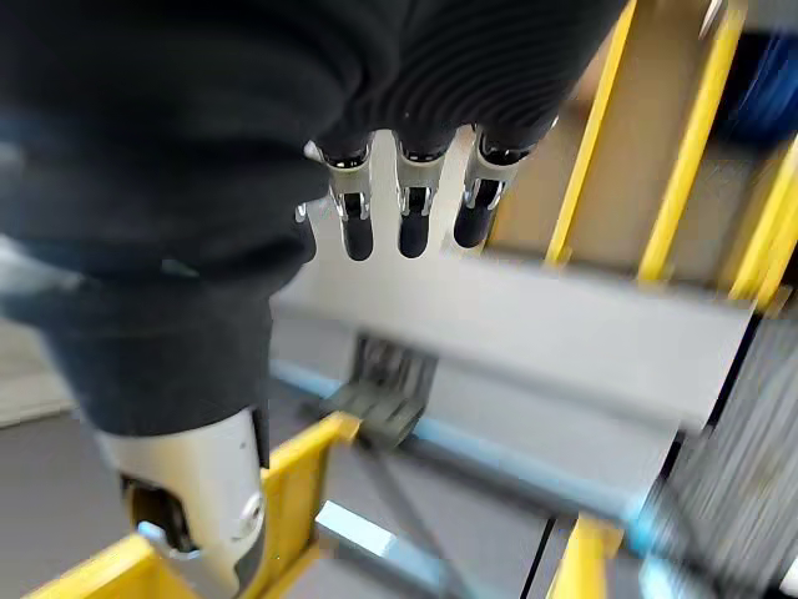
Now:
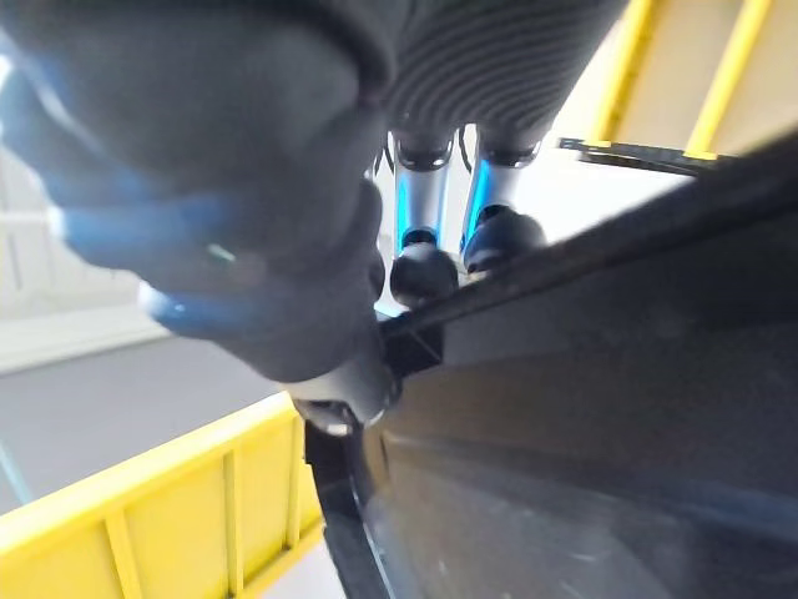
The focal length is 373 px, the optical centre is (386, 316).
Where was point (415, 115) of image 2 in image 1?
on the gripper
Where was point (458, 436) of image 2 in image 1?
out of view
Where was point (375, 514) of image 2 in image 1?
out of view
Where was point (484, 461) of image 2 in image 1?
out of view
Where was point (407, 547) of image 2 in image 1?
out of view
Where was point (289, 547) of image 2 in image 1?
out of view
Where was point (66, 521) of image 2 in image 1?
out of view
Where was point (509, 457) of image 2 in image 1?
out of view
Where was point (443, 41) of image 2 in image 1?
on the gripper
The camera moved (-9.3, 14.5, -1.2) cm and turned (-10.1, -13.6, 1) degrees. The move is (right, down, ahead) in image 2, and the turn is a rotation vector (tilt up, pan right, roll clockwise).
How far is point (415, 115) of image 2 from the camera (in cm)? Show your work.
Match in image 1: it moves with the camera, so can't triangulate
Depth by eye ≈ 6.8 cm
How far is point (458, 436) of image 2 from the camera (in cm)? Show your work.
Match in image 1: out of view, so can't triangulate
Depth by eye ≈ 10.9 cm
